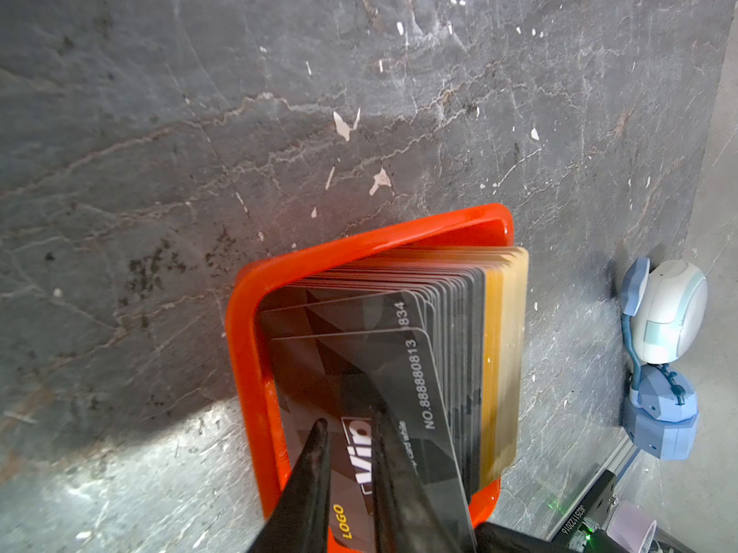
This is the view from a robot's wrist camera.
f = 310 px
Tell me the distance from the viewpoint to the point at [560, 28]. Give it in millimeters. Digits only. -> 170
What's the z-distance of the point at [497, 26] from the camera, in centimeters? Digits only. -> 14.1
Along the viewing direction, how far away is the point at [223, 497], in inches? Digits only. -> 4.4
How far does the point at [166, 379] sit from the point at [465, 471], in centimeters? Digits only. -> 10.5
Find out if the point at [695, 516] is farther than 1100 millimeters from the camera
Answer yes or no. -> No
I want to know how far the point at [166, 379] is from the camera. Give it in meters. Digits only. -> 0.091
